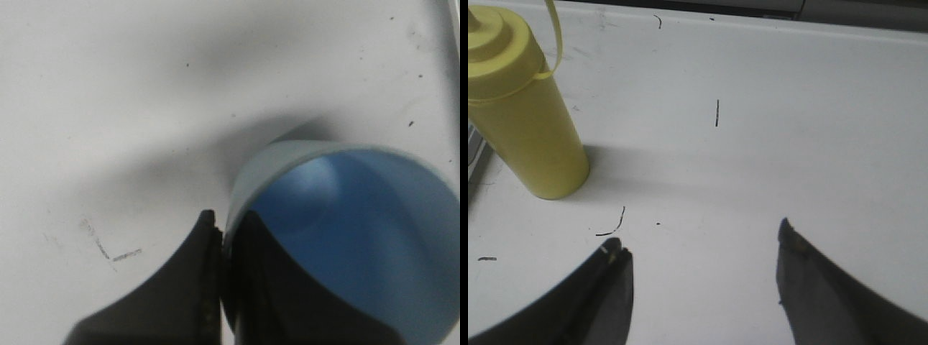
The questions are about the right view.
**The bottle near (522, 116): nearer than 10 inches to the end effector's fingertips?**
yes

